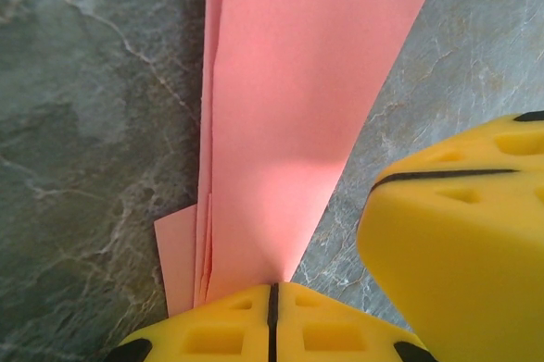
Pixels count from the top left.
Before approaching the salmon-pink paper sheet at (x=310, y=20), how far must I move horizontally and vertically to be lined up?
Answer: Right by 1 cm, up by 7 cm
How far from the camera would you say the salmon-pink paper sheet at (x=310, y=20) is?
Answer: Approximately 7 cm
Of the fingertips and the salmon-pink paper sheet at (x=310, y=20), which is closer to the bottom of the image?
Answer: The fingertips
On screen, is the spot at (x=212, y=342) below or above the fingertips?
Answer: Below
